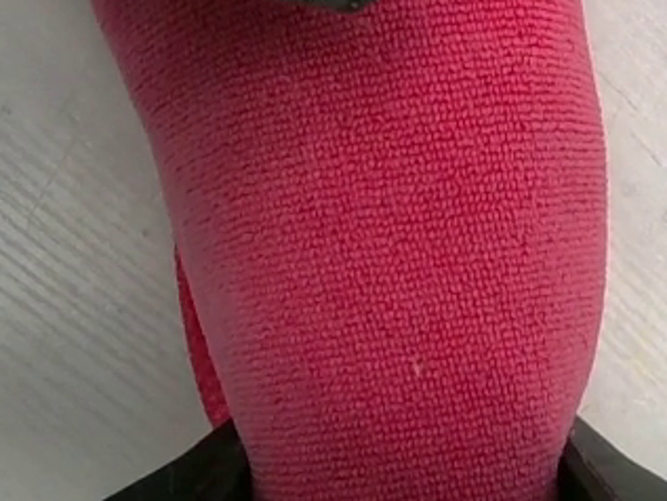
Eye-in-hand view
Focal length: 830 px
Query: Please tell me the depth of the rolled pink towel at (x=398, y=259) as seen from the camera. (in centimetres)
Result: 10.0
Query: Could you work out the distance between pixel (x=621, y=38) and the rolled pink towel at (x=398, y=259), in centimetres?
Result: 10.2
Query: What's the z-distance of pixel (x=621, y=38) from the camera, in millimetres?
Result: 174
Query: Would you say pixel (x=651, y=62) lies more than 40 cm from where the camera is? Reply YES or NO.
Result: NO
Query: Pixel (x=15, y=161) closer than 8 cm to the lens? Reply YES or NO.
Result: NO
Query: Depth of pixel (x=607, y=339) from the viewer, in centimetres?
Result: 17.4
